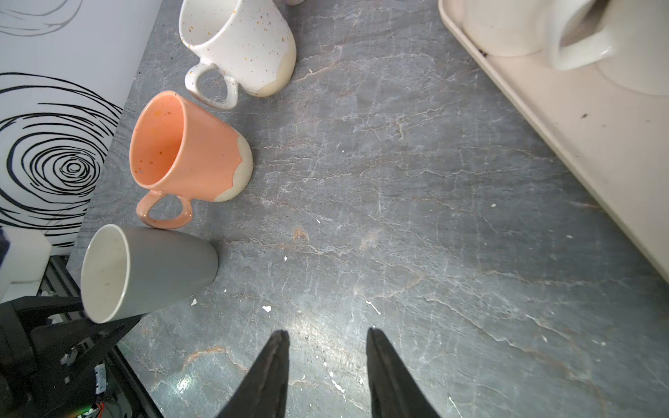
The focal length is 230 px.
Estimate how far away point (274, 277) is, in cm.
25.4
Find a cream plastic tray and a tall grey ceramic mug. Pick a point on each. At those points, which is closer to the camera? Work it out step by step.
Cream plastic tray: pixel (602, 125), depth: about 15.7 cm
Tall grey ceramic mug: pixel (145, 267), depth: about 20.1 cm
Comparison: 15.7 < 20.1
Closer to the camera: cream plastic tray
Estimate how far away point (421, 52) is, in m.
0.220
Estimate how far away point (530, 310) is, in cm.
16.1
